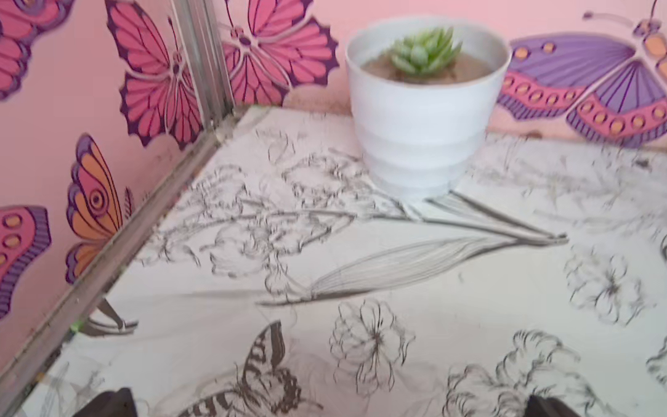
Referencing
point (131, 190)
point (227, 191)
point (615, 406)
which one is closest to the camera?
point (615, 406)

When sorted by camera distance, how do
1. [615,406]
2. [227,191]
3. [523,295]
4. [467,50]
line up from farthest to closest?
1. [227,191]
2. [467,50]
3. [523,295]
4. [615,406]

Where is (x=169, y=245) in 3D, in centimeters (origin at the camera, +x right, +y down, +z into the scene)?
(-14.0, 2.8, 35.3)

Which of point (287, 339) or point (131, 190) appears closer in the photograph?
point (287, 339)

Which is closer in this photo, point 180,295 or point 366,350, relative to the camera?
point 366,350

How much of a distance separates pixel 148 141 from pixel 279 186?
171mm

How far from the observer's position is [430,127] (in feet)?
0.994

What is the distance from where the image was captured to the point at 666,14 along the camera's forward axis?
362mm

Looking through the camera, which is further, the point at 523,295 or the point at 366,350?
the point at 523,295

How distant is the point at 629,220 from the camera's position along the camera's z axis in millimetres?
344

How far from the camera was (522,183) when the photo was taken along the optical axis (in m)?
0.383

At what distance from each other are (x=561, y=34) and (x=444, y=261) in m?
0.249

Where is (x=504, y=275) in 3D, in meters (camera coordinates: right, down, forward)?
(0.127, 0.046, 0.314)

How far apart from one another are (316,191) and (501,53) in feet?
0.628

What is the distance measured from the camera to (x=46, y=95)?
0.326m

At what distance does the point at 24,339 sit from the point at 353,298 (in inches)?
10.89

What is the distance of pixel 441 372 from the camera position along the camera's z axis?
0.873ft

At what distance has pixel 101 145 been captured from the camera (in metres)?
0.391

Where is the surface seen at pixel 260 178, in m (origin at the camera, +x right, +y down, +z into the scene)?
(-0.073, -0.028, 0.407)

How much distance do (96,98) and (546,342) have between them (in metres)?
0.411

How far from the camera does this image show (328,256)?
336 millimetres

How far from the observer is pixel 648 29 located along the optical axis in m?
0.373

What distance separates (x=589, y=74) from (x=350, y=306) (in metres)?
0.327
